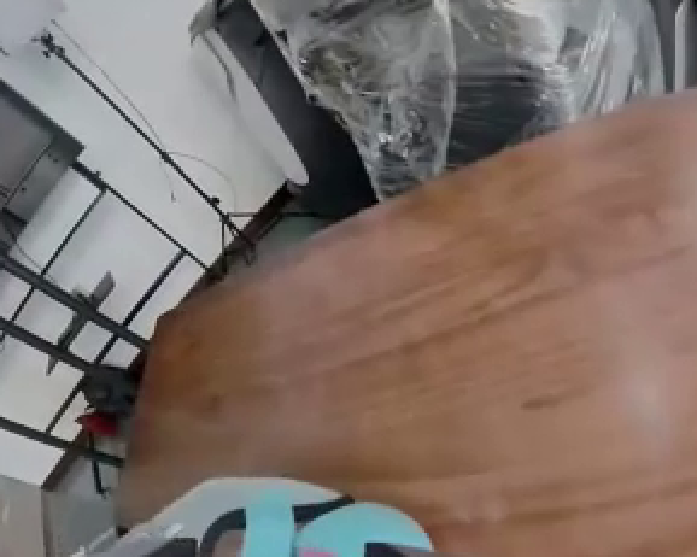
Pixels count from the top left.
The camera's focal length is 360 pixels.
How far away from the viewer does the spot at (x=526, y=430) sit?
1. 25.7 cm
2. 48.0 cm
1.
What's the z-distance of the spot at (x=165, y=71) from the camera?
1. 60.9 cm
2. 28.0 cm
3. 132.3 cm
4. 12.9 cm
3.
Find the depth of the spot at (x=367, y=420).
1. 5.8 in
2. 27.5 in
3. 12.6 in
3.
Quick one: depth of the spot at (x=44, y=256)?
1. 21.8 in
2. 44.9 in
2.
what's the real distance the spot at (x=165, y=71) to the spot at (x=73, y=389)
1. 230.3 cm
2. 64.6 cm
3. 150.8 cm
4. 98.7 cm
3.
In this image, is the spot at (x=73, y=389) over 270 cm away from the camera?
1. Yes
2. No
2.
